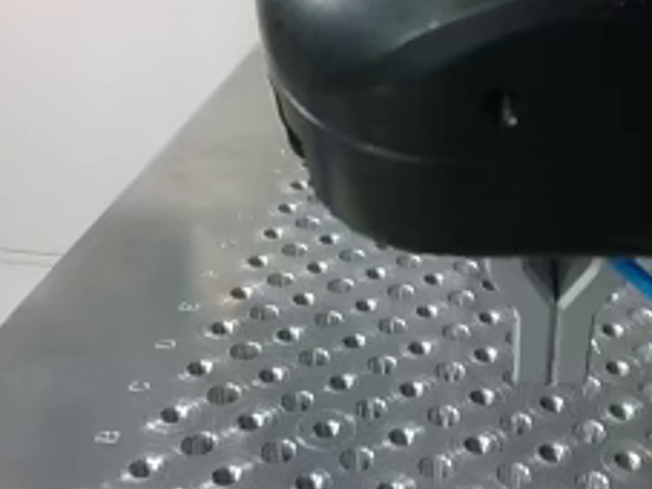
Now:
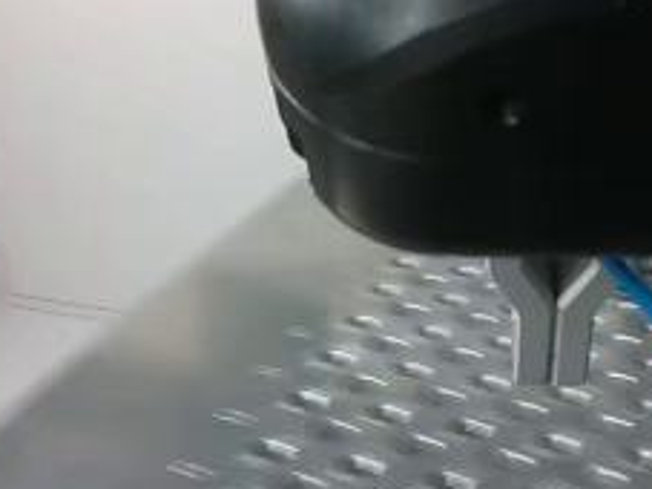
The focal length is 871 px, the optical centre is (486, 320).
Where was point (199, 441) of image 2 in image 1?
[146, 365]
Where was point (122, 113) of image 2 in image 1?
out of view
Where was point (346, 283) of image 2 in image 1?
[241, 228]
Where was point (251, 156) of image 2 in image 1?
[89, 79]
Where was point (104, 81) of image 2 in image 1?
out of view
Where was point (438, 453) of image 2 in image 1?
[336, 360]
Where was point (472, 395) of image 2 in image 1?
[357, 315]
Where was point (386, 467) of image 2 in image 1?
[297, 374]
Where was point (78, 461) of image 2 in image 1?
[52, 386]
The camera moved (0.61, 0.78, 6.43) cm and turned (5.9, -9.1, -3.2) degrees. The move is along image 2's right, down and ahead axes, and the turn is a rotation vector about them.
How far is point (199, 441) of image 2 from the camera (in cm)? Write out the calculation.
Same point in image 1: (146, 365)
Lens distortion: small
Corrected for the turn = (146, 365) rotated by (-5.9, 9.1, 3.2) degrees = (291, 437)
Shift in x = 291 − 199 = 92 px
Pixels from centre = 291 − 486 = -195 px
Depth = (focal length × move right − pixels from centre × move ahead) ÷ shift = (871 × 0.61 − (-195) × 6.43) ÷ 92 = (531.31 − (-1253.85)) ÷ 92 = 1785.16 ÷ 92 = 19.4 cm
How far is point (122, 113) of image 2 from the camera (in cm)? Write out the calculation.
Same point in image 1: out of view, so can't triangulate
Estimated depth ≈ 136.4 cm
